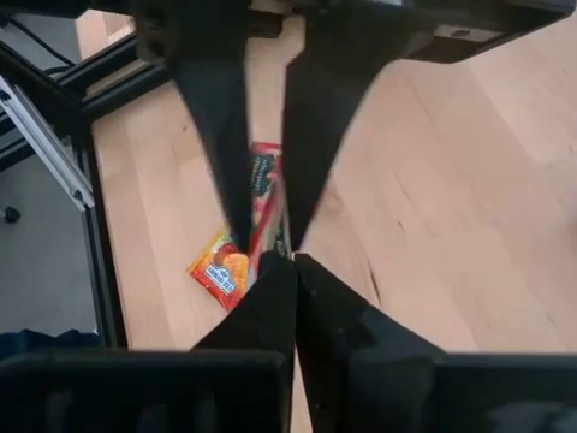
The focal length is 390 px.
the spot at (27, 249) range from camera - 1519 millimeters
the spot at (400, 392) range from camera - 45 millimeters
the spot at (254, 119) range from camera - 389 millimeters
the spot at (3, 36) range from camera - 347 millimeters
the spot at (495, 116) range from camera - 328 millimeters
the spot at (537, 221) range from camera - 300 millimeters
